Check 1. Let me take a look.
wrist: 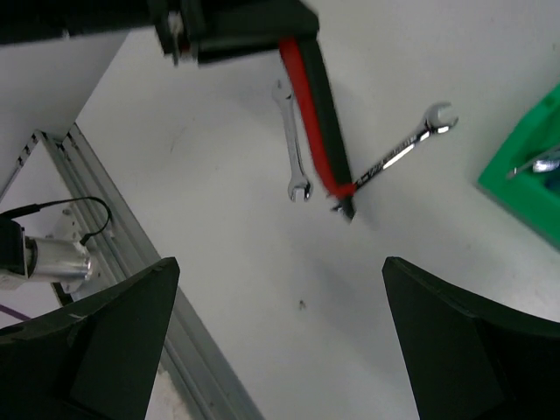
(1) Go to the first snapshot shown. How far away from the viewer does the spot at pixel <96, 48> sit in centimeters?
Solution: Its depth is about 68.7 cm.
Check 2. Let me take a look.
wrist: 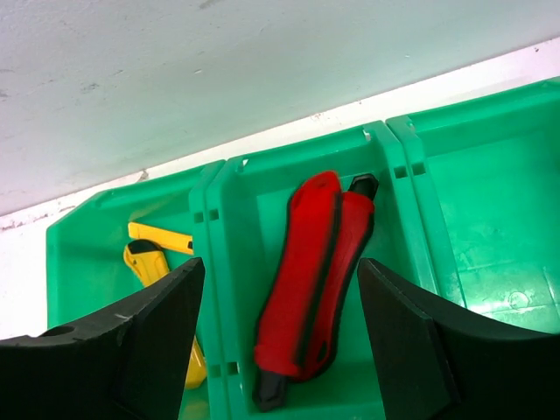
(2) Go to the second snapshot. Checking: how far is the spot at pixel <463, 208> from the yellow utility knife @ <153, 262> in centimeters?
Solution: About 24.2 cm, straight-line.
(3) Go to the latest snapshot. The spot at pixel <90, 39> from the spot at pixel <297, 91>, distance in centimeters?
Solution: Straight line: 13.8 cm.
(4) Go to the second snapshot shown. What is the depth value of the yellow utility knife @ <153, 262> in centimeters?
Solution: The camera is 28.0 cm from the yellow utility knife @ <153, 262>.
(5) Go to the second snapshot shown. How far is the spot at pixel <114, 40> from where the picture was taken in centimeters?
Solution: Its depth is about 19.0 cm.
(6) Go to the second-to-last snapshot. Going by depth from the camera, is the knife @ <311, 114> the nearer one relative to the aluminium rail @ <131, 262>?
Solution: Yes
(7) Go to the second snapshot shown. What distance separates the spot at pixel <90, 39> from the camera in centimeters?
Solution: Estimated at 18.7 cm.
